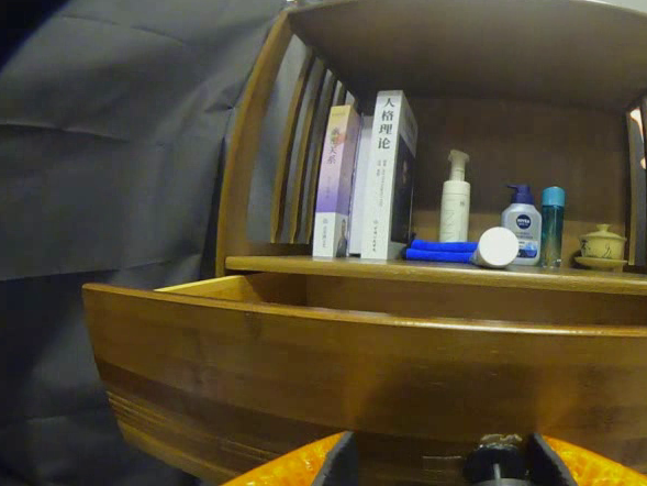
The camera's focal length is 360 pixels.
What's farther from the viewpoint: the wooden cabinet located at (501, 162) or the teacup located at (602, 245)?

the wooden cabinet

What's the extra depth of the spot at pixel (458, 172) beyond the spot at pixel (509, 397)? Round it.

0.42m

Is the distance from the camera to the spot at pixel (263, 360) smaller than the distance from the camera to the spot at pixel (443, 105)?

yes

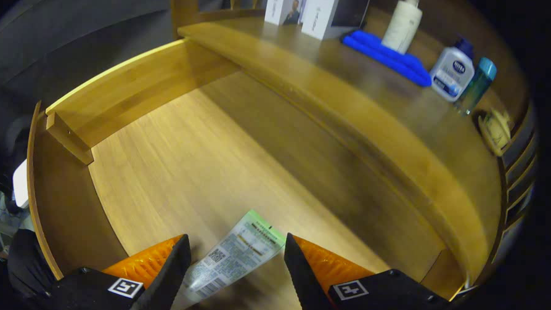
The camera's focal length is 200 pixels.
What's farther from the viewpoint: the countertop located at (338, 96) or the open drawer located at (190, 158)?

the open drawer

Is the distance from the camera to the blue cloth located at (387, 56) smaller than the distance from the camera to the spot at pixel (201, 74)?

yes

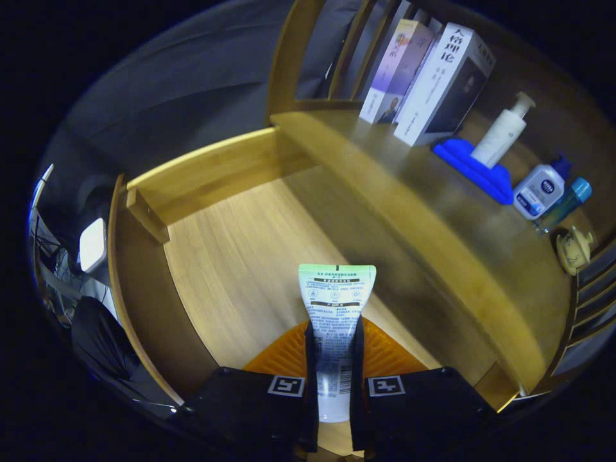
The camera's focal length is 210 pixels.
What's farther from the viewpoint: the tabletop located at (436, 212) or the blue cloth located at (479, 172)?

the blue cloth

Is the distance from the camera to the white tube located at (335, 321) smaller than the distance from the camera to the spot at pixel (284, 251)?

yes

